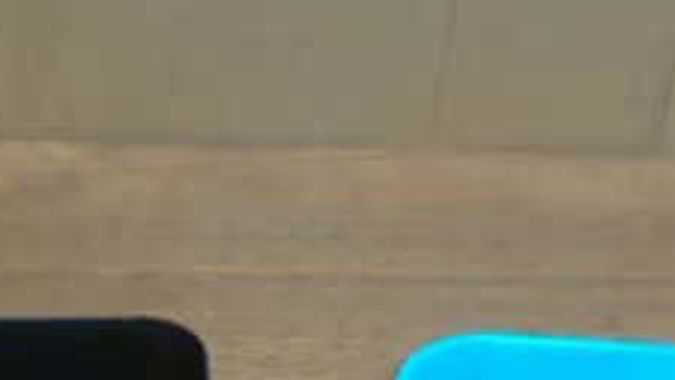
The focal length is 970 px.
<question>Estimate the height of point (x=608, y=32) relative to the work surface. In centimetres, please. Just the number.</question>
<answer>7.4</answer>
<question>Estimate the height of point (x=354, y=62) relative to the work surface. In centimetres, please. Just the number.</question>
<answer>5.3</answer>
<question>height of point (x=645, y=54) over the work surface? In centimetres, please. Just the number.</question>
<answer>6.1</answer>
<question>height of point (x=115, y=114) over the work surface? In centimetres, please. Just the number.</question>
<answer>1.7</answer>
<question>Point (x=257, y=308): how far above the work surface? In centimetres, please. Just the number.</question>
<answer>0.0</answer>
